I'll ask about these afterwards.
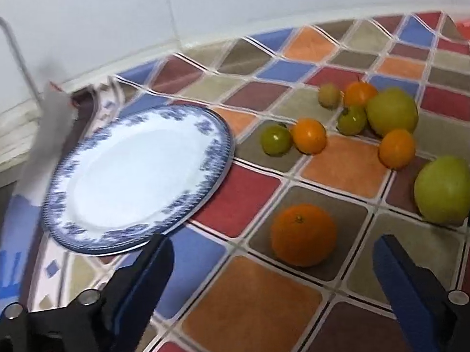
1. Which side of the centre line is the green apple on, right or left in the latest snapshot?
right
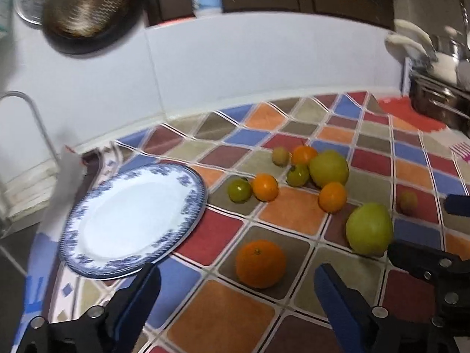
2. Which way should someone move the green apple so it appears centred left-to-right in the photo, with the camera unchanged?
left
